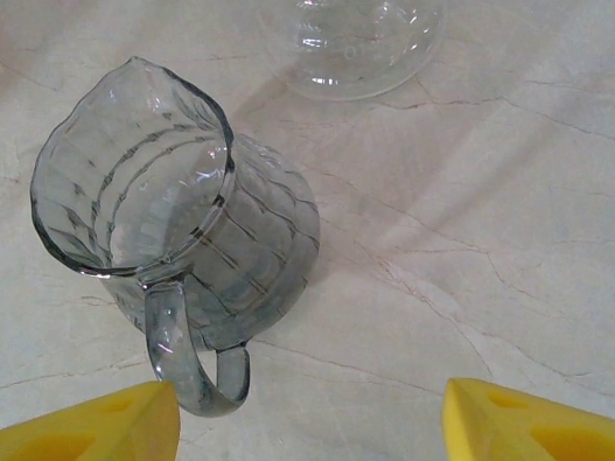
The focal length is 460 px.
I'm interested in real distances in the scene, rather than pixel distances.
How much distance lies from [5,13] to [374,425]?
1.251ft

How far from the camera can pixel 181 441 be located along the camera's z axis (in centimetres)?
21.6

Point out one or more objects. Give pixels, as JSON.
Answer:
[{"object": "grey pitcher", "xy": [177, 230]}]

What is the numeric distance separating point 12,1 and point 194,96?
0.281 meters

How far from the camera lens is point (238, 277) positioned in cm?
17.8

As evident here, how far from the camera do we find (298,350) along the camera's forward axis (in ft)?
0.723

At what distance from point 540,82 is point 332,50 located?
0.117m

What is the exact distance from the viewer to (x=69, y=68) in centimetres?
30.7

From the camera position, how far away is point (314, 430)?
20.8cm

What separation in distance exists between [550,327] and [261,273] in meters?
0.131

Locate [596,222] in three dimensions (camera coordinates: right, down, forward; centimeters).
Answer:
(13.6, -0.4, 21.6)

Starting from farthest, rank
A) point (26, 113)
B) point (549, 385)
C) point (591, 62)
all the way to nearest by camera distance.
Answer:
point (26, 113) > point (591, 62) > point (549, 385)

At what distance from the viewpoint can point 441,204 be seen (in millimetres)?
232

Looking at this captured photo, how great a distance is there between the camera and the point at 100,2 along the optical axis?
1.058ft

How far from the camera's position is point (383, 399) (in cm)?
20.7

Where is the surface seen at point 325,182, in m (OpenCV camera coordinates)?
(0.009, -0.026, 0.247)

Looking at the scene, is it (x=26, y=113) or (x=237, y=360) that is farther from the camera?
(x=26, y=113)

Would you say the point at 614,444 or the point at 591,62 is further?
the point at 591,62
